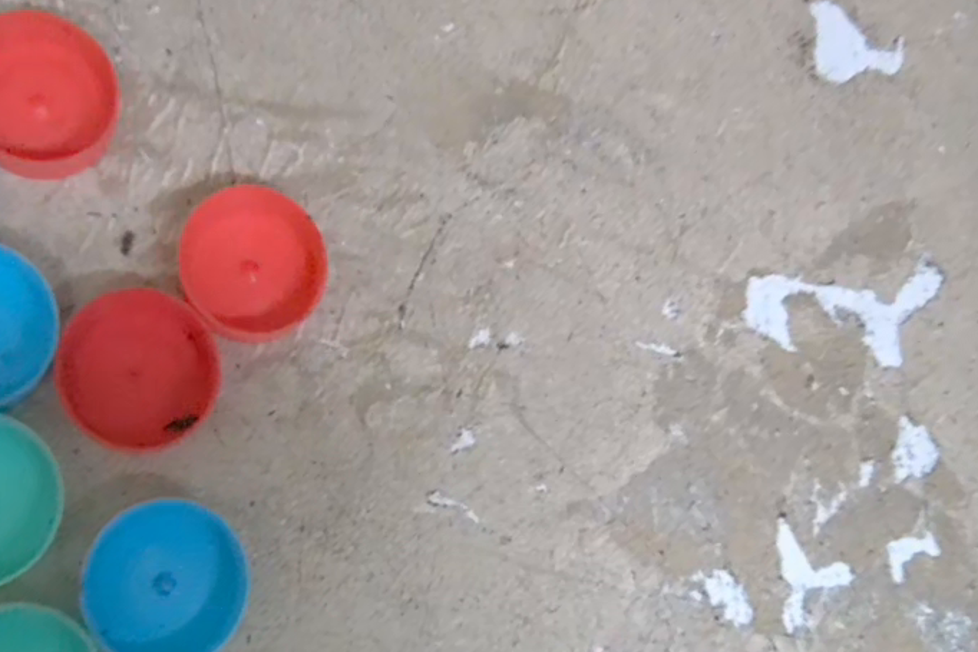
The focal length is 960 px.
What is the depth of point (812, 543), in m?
0.215
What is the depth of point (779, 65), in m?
0.237
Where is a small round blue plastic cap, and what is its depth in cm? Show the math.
Pixel: (164, 569)
Endpoints: (82, 586), (248, 586)
Apparent span = 248 - 82 = 166 px
Real span ≈ 2.6 cm
Depth = focal length · real span / apparent span = 960 · 2.6 / 166 = 15.0 cm
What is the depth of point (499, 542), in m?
0.188
